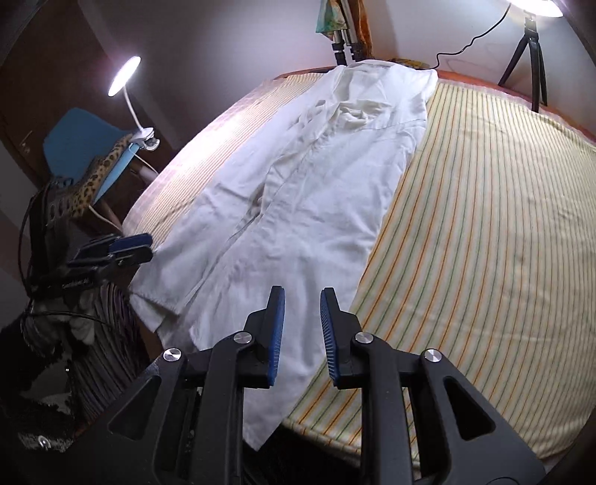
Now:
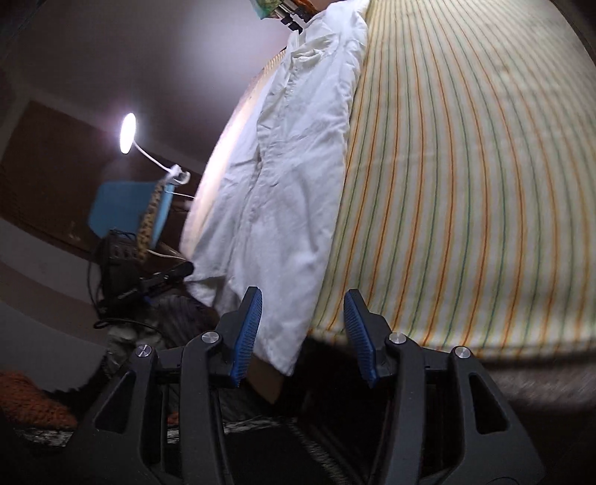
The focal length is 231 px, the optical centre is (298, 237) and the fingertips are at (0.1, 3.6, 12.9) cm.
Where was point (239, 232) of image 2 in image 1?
[211, 278]
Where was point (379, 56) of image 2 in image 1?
[424, 166]
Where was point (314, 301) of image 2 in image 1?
[295, 403]
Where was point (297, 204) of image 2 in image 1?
[297, 302]
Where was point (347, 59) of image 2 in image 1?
[399, 159]
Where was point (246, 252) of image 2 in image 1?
[217, 311]
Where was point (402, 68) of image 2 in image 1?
[443, 200]
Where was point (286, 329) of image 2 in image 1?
[265, 421]
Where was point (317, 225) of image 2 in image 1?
[317, 343]
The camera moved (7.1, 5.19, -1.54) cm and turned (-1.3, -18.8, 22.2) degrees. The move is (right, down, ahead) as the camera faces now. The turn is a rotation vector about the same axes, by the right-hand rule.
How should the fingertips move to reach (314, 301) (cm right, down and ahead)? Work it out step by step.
Same point in image 1: (295, 403)
Lens distortion: too large to triangulate
Estimated depth: about 11.8 cm
Right of the camera = (x - centre x) * depth / focal length = (314 - 298) * 11.8 / 231 = 0.8 cm
Down from the camera = (y - centre y) * depth / focal length = (301 - 237) * 11.8 / 231 = 3.3 cm
Offset = (right, down, depth) - fingertips = (0.8, 3.3, 11.8) - (0.1, 3.6, 12.9) = (0.7, -0.3, -1.1) cm
Would the fingertips close on that exact spot? yes
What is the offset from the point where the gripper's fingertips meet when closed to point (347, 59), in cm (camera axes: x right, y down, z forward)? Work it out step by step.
Same point in image 1: (399, 159)
Lens distortion: large, but it has little effect on this depth
Without the rotation = (399, 159) rotated by (1.3, 18.8, -22.2) degrees = (457, 80)
Disparity in x = 457 - 347 = 110 px
Pixels from centre = 457 - 298 = 159 px
Depth = (focal length * move right - pixels from centre * move ahead) / disparity = (231 * 7.1 - 159 * (-1.54)) / 110 = (1640.1 - (-244.86)) / 110 = 1884.96 / 110 = 17.1 cm
Right of the camera: about 4.7 cm
Down from the camera: about -17.3 cm
Offset = (right, down, depth) - fingertips = (4.7, -17.3, 17.1) - (0.1, 3.6, 12.9) = (4.6, -20.9, 4.2) cm
Would the fingertips close on that exact spot? no
